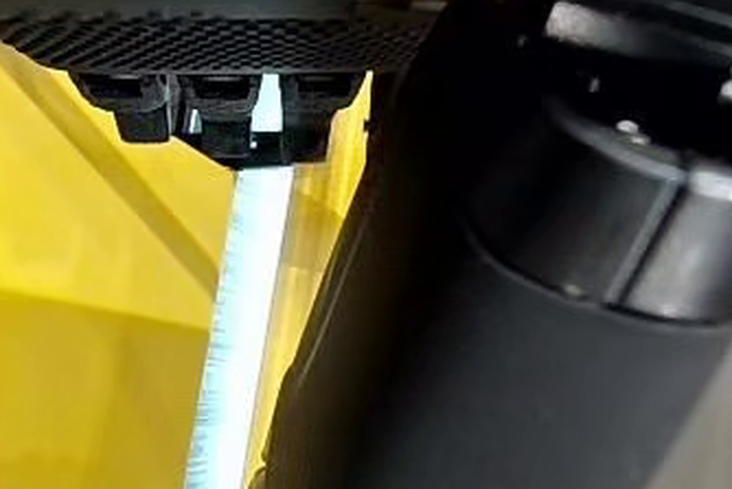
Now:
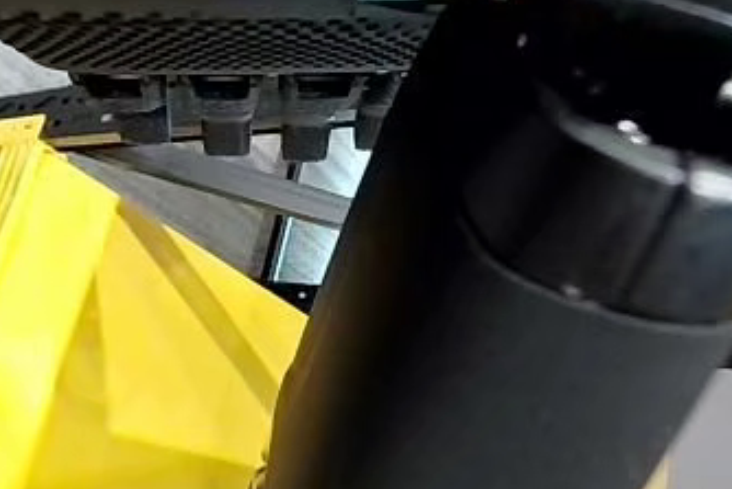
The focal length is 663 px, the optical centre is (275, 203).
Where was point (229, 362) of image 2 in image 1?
[137, 213]
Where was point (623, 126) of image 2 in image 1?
on the gripper
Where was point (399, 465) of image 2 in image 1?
on the gripper
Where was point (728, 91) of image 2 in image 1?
on the gripper
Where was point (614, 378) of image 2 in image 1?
on the gripper
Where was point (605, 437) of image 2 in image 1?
on the gripper
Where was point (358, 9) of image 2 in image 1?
on the gripper
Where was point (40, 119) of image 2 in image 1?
out of view
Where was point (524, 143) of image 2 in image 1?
on the gripper
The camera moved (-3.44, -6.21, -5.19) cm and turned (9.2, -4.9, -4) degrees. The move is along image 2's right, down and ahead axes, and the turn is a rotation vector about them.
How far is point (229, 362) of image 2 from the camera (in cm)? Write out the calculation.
Match in image 1: (137, 213)
Lens distortion: small
Corrected for the turn = (137, 213) rotated by (-9.2, 4.9, 4) degrees = (190, 312)
Shift in y = 312 - 362 = -50 px
Pixels from centre = 312 - 203 = 109 px
Depth = (focal length · move down - pixels from centre · move ahead) / shift = (663 · (-6.21) - 109 · (-5.19)) / (-50) = (-4117.23 - (-565.71)) / (-50) = -3551.52 / (-50) = 71.0 cm
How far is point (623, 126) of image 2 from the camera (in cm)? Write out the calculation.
Match in image 1: it moves with the camera, so can't triangulate
Depth ≈ 5.2 cm
